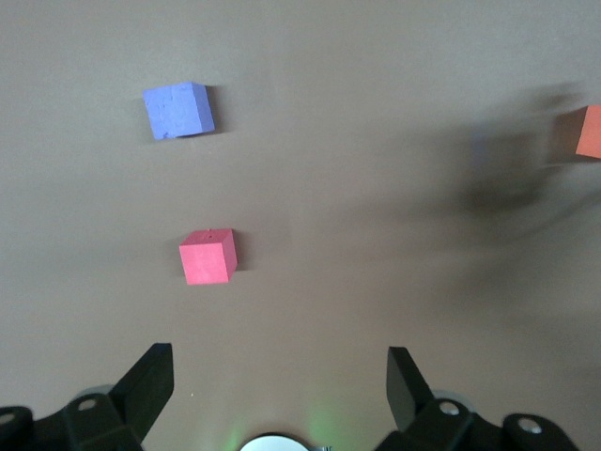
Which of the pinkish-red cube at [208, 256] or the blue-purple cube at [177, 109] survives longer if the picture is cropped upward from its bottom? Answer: The blue-purple cube
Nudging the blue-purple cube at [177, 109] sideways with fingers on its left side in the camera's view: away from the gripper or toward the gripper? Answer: Toward the gripper
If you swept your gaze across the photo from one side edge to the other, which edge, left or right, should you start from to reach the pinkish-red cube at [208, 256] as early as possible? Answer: Left
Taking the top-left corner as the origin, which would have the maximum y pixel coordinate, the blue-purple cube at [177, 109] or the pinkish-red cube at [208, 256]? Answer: The pinkish-red cube
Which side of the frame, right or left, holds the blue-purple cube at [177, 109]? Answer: Left
